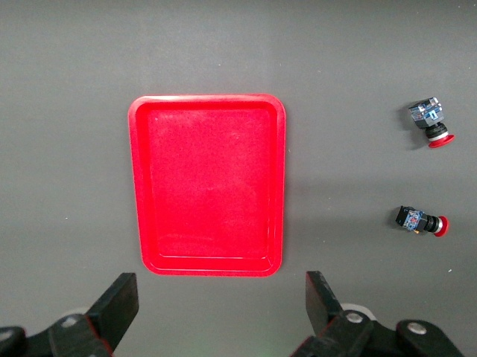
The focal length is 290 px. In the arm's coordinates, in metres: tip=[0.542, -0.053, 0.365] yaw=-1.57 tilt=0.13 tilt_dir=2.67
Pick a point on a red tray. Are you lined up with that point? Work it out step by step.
Red tray: pixel (209, 185)
Going straight down, the gripper lands at: (246, 174)
Error right in the picture ≈ -0.068 m
Error up in the picture ≈ -0.020 m
Picture right, in the arm's axes = (cos(yaw), sin(yaw)) = (cos(-1.57), sin(-1.57)) = (0.001, -1.000)
Picture up, in the arm's axes = (-sin(yaw), cos(yaw)) = (1.000, 0.001)
Move = error right × picture right + error up × picture up = -0.068 × (0.001, -1.000) + (-0.020) × (1.000, 0.001) = (-0.020, 0.068) m
Goal = tip + move = (0.542, -0.053) + (-0.020, 0.068) = (0.522, 0.015) m
Distance to move = √((-0.020)² + 0.068²) = 0.071 m
Lined up (within 0.02 m)? 0.071 ≥ 0.02, so no
